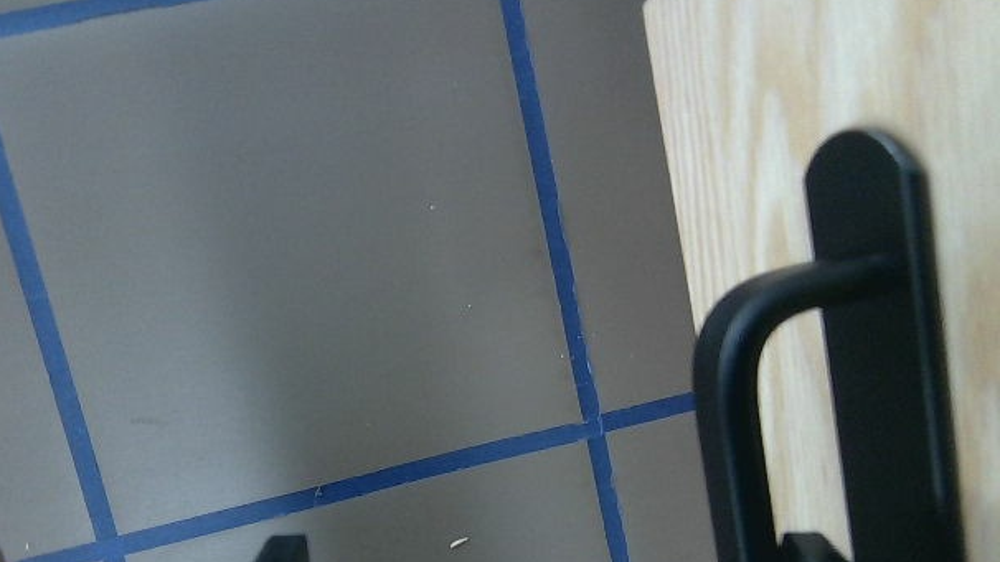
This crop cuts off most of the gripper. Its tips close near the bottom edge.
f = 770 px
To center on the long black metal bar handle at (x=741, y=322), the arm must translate right.
